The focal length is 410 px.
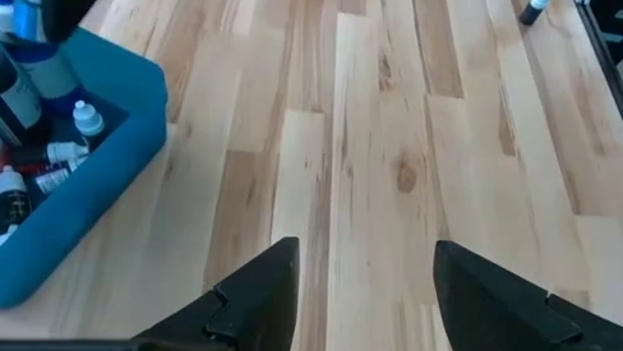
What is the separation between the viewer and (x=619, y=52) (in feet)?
2.456

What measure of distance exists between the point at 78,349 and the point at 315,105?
37.1cm

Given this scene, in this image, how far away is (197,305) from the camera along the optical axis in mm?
69

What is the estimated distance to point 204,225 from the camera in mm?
320

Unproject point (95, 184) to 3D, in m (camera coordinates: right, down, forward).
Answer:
(-0.142, 0.006, 0.280)

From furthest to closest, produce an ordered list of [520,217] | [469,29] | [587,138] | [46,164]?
[469,29] → [587,138] → [520,217] → [46,164]

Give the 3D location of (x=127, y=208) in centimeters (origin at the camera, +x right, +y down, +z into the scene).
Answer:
(-13.9, 2.5, 31.9)

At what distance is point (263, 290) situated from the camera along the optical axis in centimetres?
7.5

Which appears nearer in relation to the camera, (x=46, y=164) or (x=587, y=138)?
(x=46, y=164)

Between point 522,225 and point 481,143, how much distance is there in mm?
90

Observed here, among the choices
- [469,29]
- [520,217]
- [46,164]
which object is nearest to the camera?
[46,164]

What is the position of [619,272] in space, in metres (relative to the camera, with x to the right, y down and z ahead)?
(0.270, 0.085, 0.340)

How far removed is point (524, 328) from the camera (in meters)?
0.065

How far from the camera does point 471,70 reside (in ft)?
1.484

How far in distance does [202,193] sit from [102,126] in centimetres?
8.7

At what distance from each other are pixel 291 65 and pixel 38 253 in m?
0.268

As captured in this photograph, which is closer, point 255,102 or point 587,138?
point 255,102

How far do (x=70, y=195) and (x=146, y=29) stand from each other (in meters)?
0.224

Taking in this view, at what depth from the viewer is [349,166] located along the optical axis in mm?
363

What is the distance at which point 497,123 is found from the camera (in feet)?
1.362

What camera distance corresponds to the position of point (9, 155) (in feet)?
1.012

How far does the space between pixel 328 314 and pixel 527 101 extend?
0.322m

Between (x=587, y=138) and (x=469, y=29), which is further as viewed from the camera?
(x=469, y=29)
